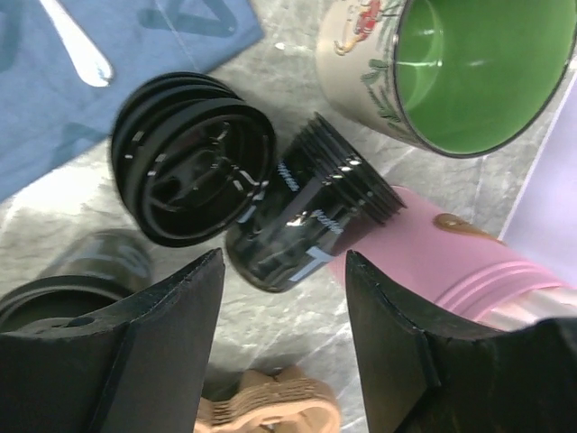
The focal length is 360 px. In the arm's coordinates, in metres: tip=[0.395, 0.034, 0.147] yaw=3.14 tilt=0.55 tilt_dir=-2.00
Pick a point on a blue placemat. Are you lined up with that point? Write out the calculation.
Blue placemat: pixel (55, 116)
Where the gripper would land: (256, 197)
Error right in the image ≈ -0.118 m
Error up in the image ≈ 0.049 m
Image right, in the arm's axes = (cos(yaw), sin(yaw)) = (cos(3.14), sin(3.14)) = (-1.000, 0.002)
Image up, in the arm's axes = (-sin(yaw), cos(yaw)) = (-0.002, -1.000)
Move = error right × image right + error up × image up = -0.118 × (-1.000, 0.002) + 0.049 × (-0.002, -1.000) = (0.118, -0.049) m
New position = tip + move = (0.395, 0.034) + (0.118, -0.049) = (0.513, -0.015) m
Distance to move = √(0.118² + (-0.049)²) = 0.128 m
Lined up (within 0.02 m)? 0.128 ≥ 0.02, so no
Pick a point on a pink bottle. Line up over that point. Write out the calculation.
Pink bottle: pixel (429, 250)
Where the gripper would land: (256, 197)
Error right in the image ≈ 0.099 m
Error up in the image ≈ -0.028 m
Image right, in the arm's axes = (cos(yaw), sin(yaw)) = (cos(3.14), sin(3.14)) = (-1.000, 0.002)
Image up, in the arm's axes = (-sin(yaw), cos(yaw)) = (-0.002, -1.000)
Move = error right × image right + error up × image up = 0.099 × (-1.000, 0.002) + (-0.028) × (-0.002, -1.000) = (-0.099, 0.028) m
New position = tip + move = (0.395, 0.034) + (-0.099, 0.028) = (0.296, 0.062) m
Distance to move = √((-0.099)² + 0.028²) = 0.103 m
Lined up to begin with (within 0.02 m)? 0.103 ≥ 0.02, so no
